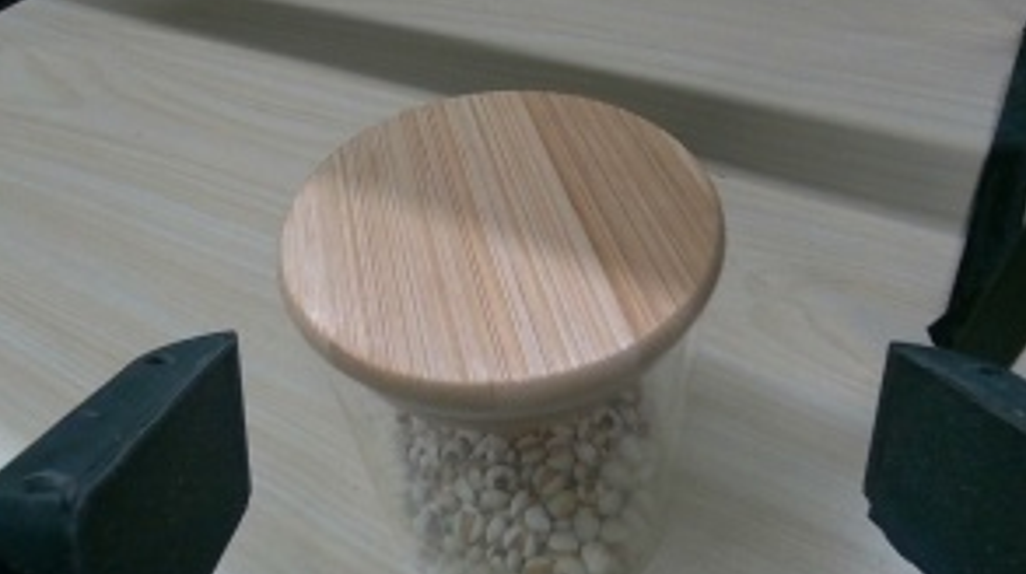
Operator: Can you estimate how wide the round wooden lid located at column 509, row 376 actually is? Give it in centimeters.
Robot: Close to 6.4 centimeters.
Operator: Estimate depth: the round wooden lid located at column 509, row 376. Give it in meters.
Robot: I'd estimate 0.095 meters.
